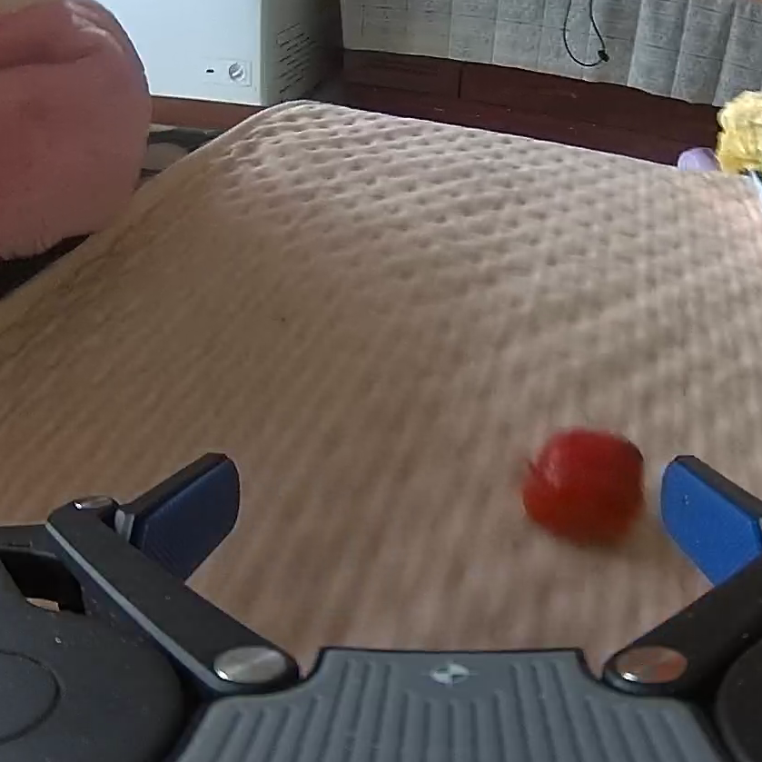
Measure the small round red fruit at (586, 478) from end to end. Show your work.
Actual span ≈ 3.6 cm
Edge pixels: (565, 540), (604, 430)
Span in the image = √((604 - 565)² + (540 - 430)²) = 117 px
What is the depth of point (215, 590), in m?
0.164
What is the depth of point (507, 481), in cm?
21.2
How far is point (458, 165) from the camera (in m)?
0.408
